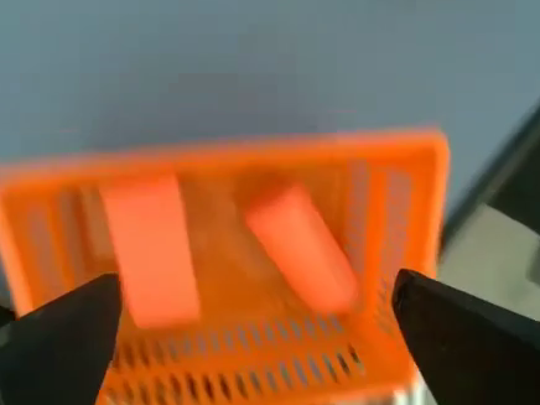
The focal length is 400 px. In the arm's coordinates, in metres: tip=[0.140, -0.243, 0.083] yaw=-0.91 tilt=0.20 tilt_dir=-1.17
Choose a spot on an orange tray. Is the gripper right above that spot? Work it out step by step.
Orange tray: at (404, 167)
Spot straight below the gripper: (214, 201)
Gap right in the image ≈ 0.067 m
Gap up in the image ≈ 0.020 m
Image right, in the arm's axes = (cos(yaw), sin(yaw)) = (cos(-0.91), sin(-0.91)) = (0.614, -0.790)
Image up, in the arm's axes = (-sin(yaw), cos(yaw)) = (0.790, 0.614)
Move = gap right × image right + gap up × image up = 0.067 × (0.614, -0.790) + 0.020 × (0.790, 0.614) = (0.057, -0.041) m
Goal = tip + move = (0.140, -0.243) + (0.057, -0.041) = (0.197, -0.284) m
Length of the move = √(0.057² + (-0.041)²) = 0.070 m
Lined up (within 0.02 m)? 0.070 ≥ 0.02, so no
